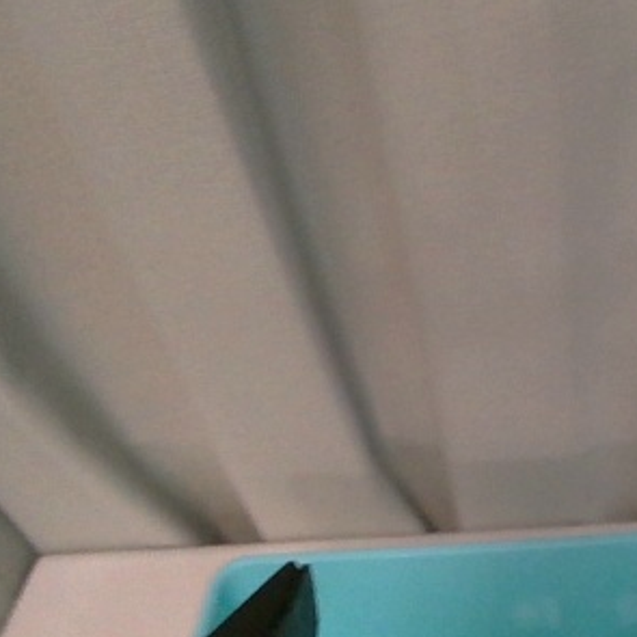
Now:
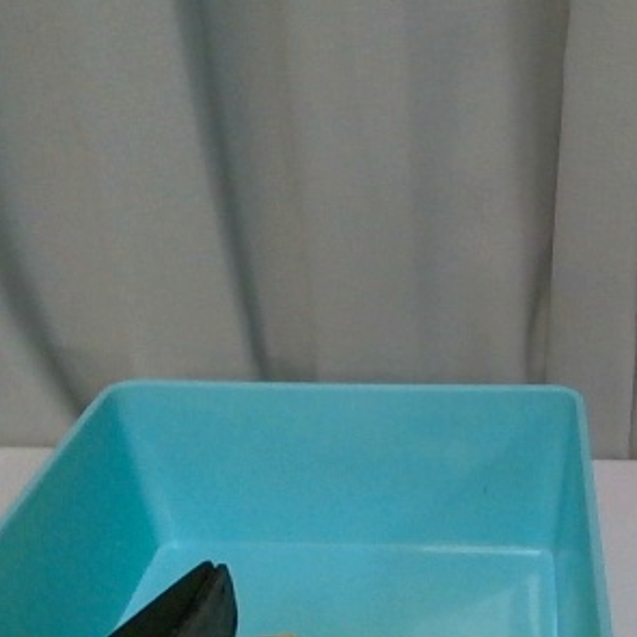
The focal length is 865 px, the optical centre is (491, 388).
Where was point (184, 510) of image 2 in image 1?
out of view
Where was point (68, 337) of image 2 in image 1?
[144, 444]
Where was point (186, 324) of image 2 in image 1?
[286, 437]
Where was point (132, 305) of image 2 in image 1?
[218, 426]
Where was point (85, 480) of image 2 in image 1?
out of view
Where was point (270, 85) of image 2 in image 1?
[359, 158]
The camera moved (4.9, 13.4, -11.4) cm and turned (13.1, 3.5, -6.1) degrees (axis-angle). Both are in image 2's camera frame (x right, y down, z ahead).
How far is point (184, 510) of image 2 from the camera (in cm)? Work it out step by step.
In image 1: out of view, so can't triangulate
Depth by eye ≈ 46.2 cm
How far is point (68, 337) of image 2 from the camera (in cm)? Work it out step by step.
In image 1: (144, 444)
Lens distortion: small
Without the rotation = (144, 444) rotated by (-13.1, -3.5, 6.1) degrees = (51, 610)
Parallax in y = 610 - 337 = 273 px
Pixels from centre = 610 - 388 = 222 px
Depth = (focal length × move down - pixels from centre × move ahead) / parallax = (865 × 13.4 - 222 × (-11.4)) / 273 = (11591 - (-2530.8)) / 273 = 14121.8 / 273 = 51.7 cm
